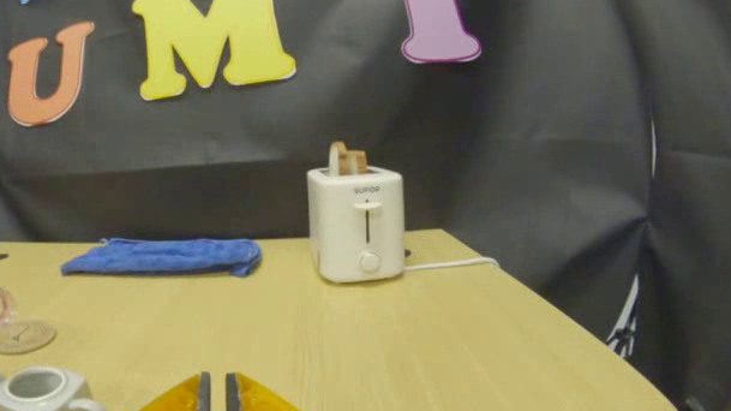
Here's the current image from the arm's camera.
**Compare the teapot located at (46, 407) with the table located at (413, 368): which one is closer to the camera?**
The teapot.

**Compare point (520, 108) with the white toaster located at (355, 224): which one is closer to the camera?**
The white toaster located at (355, 224).

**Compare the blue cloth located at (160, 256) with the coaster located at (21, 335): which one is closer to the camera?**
The coaster.

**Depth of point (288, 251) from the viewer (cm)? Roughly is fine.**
69 cm.

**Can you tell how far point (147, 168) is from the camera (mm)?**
710 mm.

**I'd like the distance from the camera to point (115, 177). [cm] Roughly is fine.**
71 cm.

